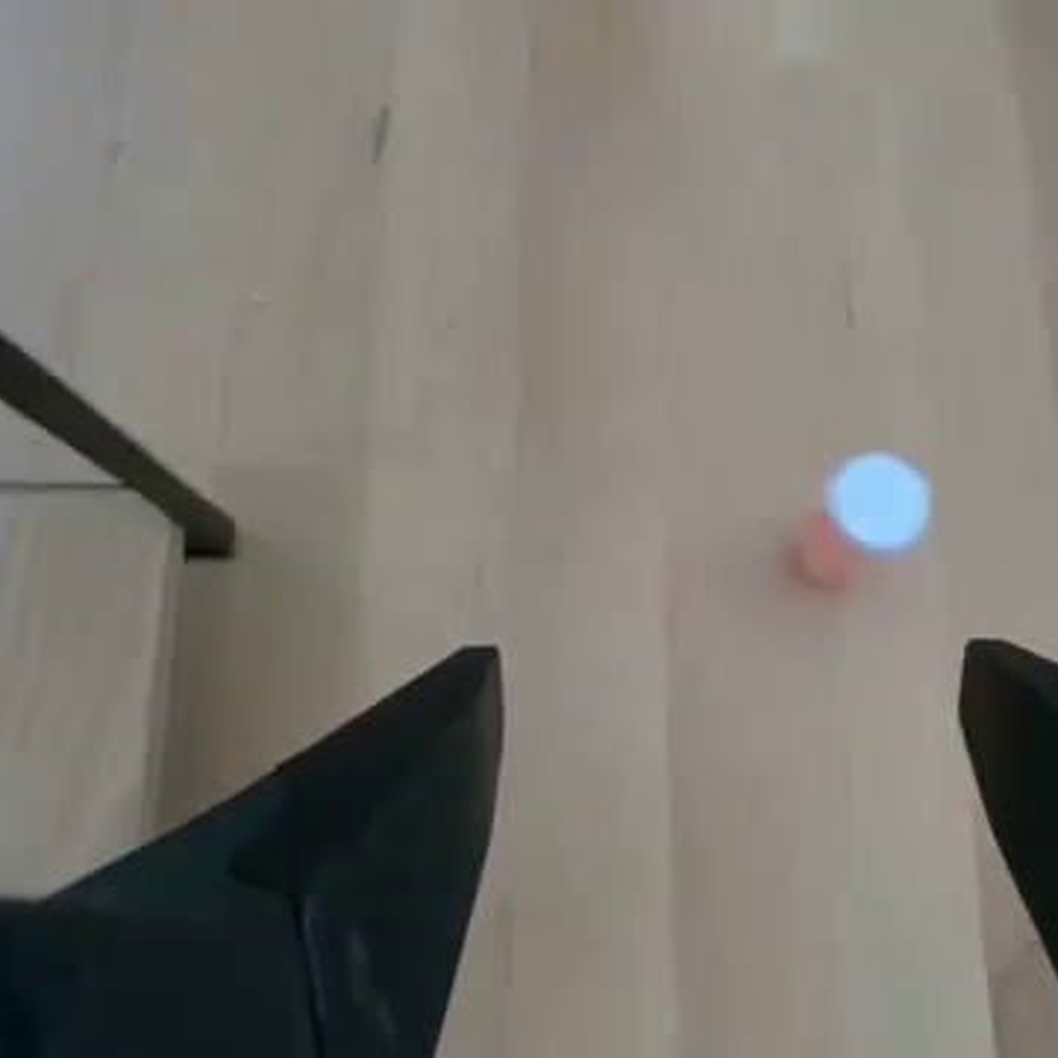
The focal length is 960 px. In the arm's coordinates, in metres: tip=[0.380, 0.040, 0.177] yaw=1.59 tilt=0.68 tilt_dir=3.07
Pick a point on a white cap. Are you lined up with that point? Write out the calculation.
White cap: pixel (877, 504)
Where the gripper would land if lowered straight down: (652, 784)
Gap right in the picture ≈ 0.055 m
Gap up in the picture ≈ 0.069 m
Picture right, in the arm's axes = (cos(yaw), sin(yaw)) = (cos(1.59), sin(1.59)) = (-0.019, 1.000)
Picture up, in the arm's axes = (-sin(yaw), cos(yaw)) = (-1.000, -0.019)
Move = gap right × picture right + gap up × picture up = 0.055 × (-0.019, 1.000) + 0.069 × (-1.000, -0.019) = (-0.070, 0.054) m
New position = tip + move = (0.380, 0.040) + (-0.070, 0.054) = (0.310, 0.094) m
Distance to move = √((-0.070)² + 0.054²) = 0.088 m
Lined up (within 0.02 m)? 0.088 ≥ 0.02, so no
